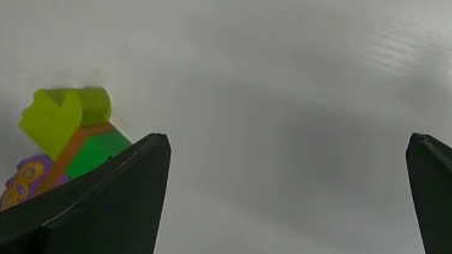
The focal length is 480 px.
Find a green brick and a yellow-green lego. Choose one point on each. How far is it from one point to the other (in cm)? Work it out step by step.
Green brick: pixel (105, 146), depth ≈ 31.2 cm
Yellow-green lego: pixel (59, 111), depth ≈ 31.4 cm
Difference in the image plane ≈ 3.9 cm
Depth difference = 31.4 − 31.2 = 0.2 cm
Distance = √(difference in the image plane² + depth difference²) = √(3.9² + 0.2²) = 3.9 cm
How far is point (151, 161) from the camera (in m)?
0.130
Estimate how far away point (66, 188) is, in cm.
9.8
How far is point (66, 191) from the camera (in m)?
0.096
